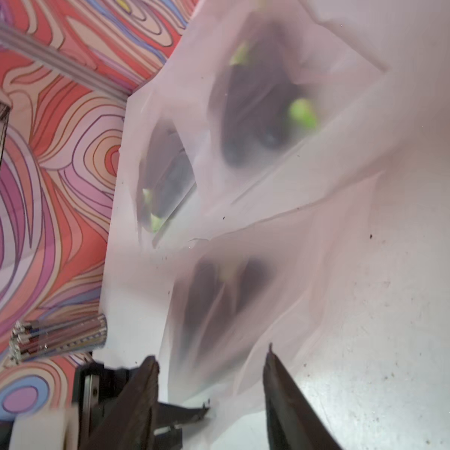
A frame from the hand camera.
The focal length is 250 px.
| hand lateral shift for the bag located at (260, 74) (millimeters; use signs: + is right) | 56 |
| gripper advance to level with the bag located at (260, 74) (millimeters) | 289 |
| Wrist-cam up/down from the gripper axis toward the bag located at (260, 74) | up |
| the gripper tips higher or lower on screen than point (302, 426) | higher |
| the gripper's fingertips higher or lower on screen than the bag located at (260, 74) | lower |
